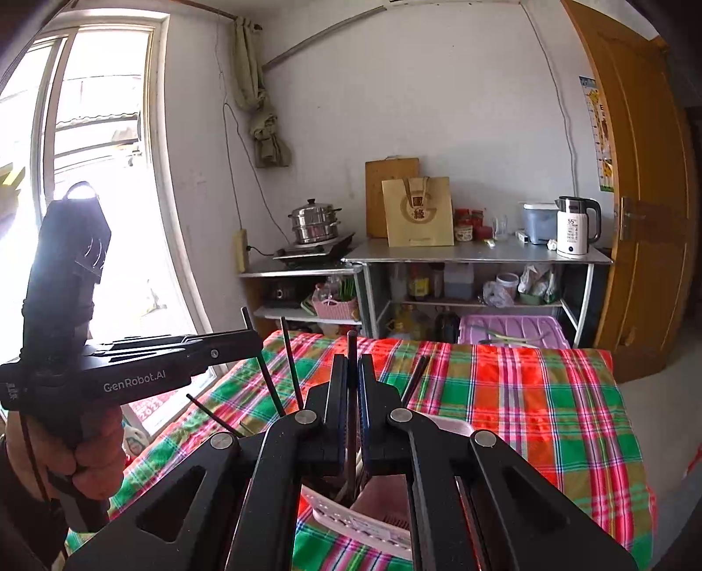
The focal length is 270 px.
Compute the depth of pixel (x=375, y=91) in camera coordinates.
1.202 metres
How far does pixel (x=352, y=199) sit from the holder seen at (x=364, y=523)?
1.551 metres
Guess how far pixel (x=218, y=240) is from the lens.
1.290 metres
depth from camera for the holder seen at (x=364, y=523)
0.163 metres
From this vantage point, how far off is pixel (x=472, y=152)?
1.157 metres
